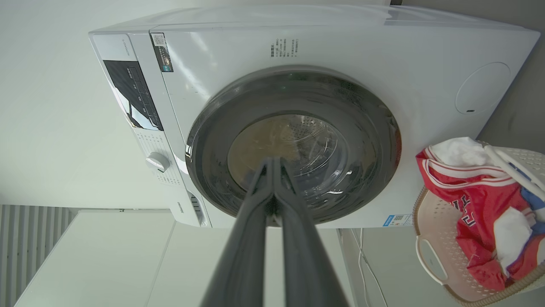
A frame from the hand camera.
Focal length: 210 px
### nearer the camera? the point at <55, 123> or the point at <192, 53>
The point at <192, 53>

### Estimate depth: the point at <67, 112>.
1090 mm

### Seen from the camera, which is farther off, the point at <333, 143> or the point at <167, 111>?
The point at <333, 143>

### How far off is the point at <494, 131> from whoever took this picture?
465 mm

### How far would I have to move to get from the point at <137, 295> to the point at <494, 131> in a straight line?
1683 mm

### Find the distance between the point at <137, 295> and the camera.
1149 mm

